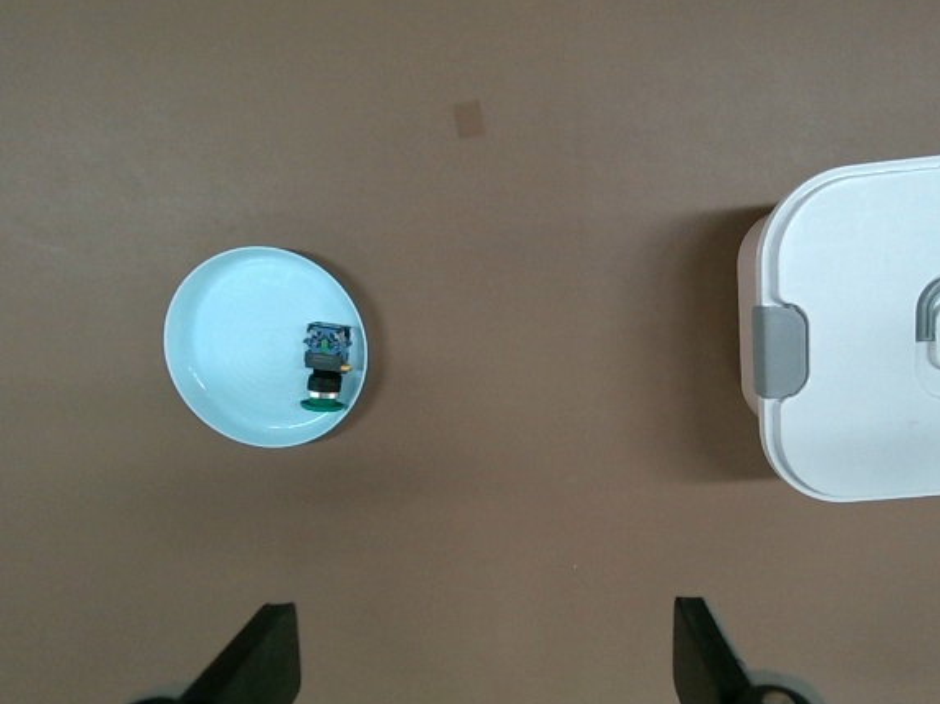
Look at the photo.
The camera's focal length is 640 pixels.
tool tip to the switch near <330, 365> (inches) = 17
